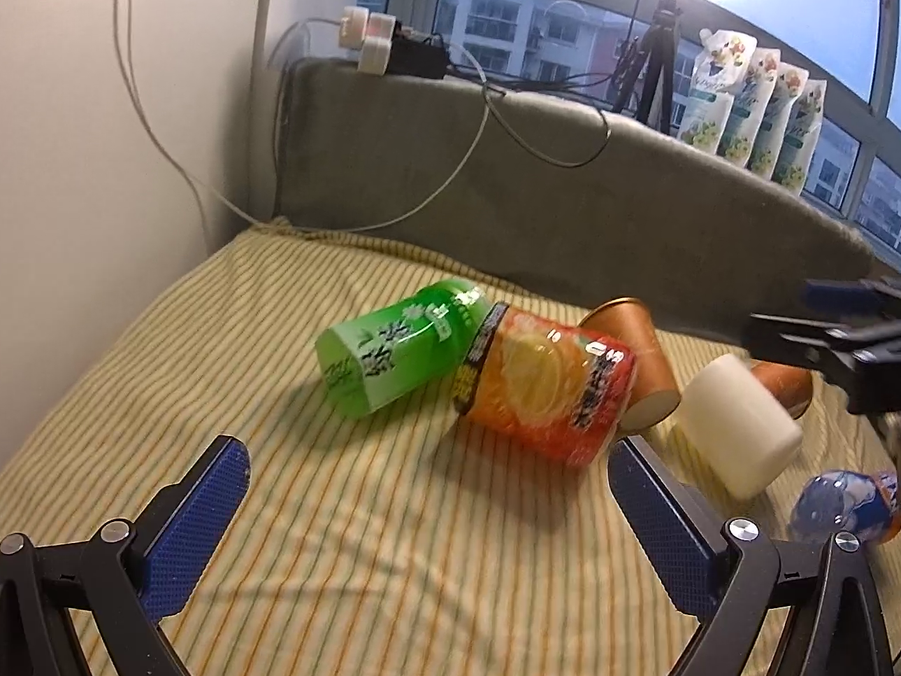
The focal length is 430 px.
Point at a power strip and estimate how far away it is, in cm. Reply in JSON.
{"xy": [395, 45], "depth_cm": 40.1}
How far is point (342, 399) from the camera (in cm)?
26.9
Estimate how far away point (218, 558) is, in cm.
16.8
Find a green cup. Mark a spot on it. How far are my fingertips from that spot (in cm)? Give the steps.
Where the fingertips would meet: pixel (429, 426), depth: about 13.1 cm
Green cup: pixel (399, 346), depth: about 25.4 cm
Forward = object depth - fingertip depth = 25.4 - 13.1 = 12.3 cm
Right of the fingertips: about -1.8 cm
Down from the fingertips: about -1.6 cm
Distance = sqrt(forward^2 + right^2 + down^2) = sqrt(12.3^2 + (-1.8)^2 + (-1.6)^2) = 12.5 cm
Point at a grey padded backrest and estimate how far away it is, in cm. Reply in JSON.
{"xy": [577, 185], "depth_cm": 42.7}
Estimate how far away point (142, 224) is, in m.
0.34
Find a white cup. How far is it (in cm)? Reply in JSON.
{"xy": [738, 430], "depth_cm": 23.1}
